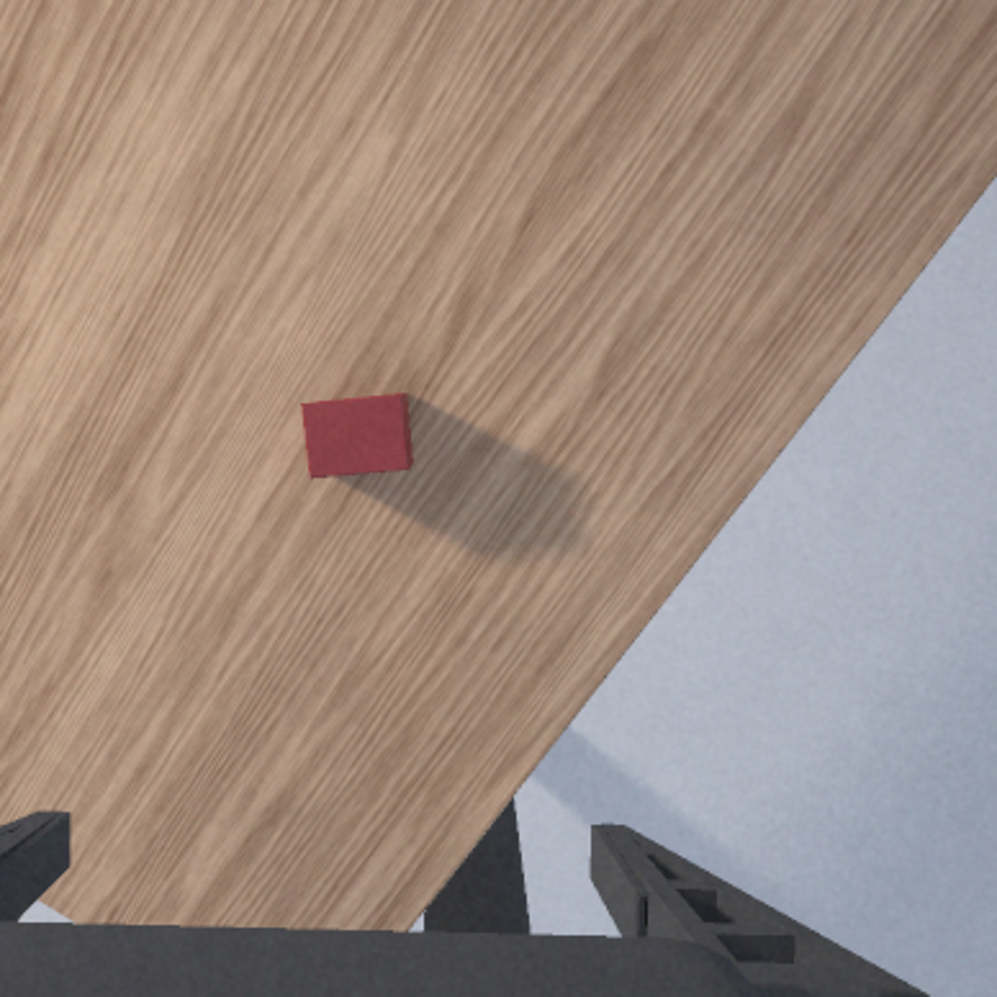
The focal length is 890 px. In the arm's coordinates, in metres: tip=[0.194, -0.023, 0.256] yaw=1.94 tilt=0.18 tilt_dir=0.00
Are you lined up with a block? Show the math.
Block: pixel (358, 435)
Going straight down, the gripper lands at: (422, 520)
Gap right in the image ≈ -0.030 m
Gap up in the image ≈ 0.046 m
Image right, in the arm's axes = (cos(yaw), sin(yaw)) = (cos(1.94), sin(1.94)) = (-0.361, 0.933)
Image up, in the arm's axes = (-sin(yaw), cos(yaw)) = (-0.933, -0.361)
Move = gap right × image right + gap up × image up = -0.030 × (-0.361, 0.933) + 0.046 × (-0.933, -0.361) = (-0.032, -0.045) m
Target = tip + move = (0.194, -0.023) + (-0.032, -0.045) = (0.162, -0.068) m
Length of the move = √((-0.032)² + (-0.045)²) = 0.055 m
Lined up (within 0.02 m)? 0.055 ≥ 0.02, so no
